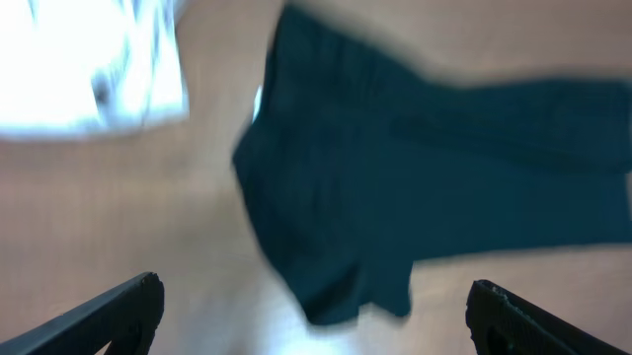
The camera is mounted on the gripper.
1. Say how far the tool tip is from the black garment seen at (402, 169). I need it in millimetres. No need to be exact. Don't use digits.
Four hundred two millimetres
